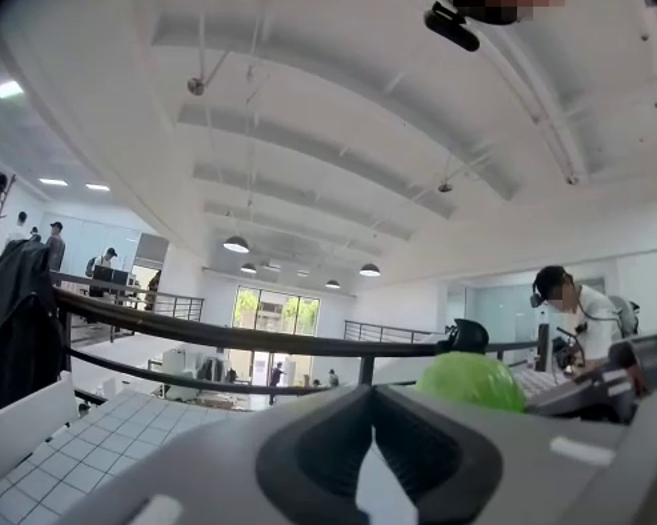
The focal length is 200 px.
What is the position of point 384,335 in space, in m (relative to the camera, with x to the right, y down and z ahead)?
(1.478, 1.960, 5.014)

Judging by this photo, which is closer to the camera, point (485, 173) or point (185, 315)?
point (485, 173)

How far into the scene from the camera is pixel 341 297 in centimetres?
631.6

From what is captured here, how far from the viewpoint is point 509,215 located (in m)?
2.788

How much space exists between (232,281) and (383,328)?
459.5cm

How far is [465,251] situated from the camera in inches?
138.14

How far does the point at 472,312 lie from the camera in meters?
4.542

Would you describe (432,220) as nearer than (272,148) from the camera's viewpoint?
No

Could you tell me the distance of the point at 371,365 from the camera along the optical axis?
33.66 inches

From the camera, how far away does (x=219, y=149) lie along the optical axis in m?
3.397

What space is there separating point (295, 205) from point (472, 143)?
3637 mm

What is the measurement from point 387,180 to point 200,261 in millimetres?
5474

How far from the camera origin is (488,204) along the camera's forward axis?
10.755 ft

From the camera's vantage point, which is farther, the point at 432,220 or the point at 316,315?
the point at 316,315

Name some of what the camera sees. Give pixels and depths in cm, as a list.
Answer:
- cabbage (472, 381): 12.2 cm

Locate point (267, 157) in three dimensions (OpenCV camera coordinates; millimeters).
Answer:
(-1159, -1922, 3569)

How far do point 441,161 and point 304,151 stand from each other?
221.8 cm

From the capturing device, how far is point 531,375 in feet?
3.386
